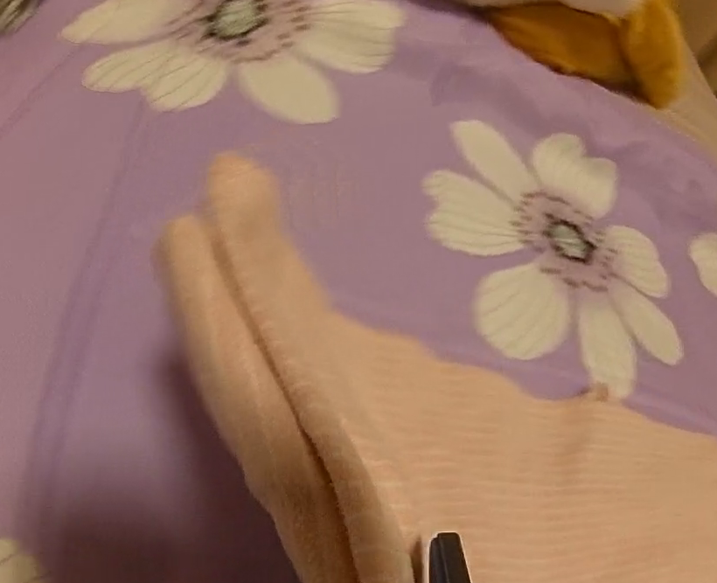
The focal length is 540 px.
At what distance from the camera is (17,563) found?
0.137 metres

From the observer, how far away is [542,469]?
0.757 feet

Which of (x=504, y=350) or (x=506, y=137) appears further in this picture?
(x=506, y=137)

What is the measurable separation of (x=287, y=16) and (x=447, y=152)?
0.166 meters

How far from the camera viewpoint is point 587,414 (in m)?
0.267

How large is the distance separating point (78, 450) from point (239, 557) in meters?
0.070

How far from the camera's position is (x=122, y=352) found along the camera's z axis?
20.1cm

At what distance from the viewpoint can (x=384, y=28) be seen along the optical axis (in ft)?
1.286

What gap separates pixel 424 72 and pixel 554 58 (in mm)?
129

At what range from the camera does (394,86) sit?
1.333ft

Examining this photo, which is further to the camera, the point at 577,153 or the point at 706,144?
the point at 706,144

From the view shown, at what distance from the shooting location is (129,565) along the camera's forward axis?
0.152 meters

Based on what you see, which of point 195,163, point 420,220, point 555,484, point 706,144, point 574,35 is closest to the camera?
point 555,484

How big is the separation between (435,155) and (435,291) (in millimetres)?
130

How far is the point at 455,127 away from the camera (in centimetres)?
41.0

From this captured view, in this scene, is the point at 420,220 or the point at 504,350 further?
the point at 420,220

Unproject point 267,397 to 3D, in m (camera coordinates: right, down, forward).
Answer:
(-0.018, 0.020, 0.102)

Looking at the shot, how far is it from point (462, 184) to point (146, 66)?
0.753 ft

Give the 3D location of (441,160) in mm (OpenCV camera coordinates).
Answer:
(56, -94, 374)

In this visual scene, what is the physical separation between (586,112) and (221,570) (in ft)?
1.475

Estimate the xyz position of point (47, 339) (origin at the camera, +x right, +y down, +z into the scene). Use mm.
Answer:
(-125, 13, 191)

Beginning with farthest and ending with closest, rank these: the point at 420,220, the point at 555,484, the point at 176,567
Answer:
the point at 420,220
the point at 555,484
the point at 176,567

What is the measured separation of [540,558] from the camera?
0.201m
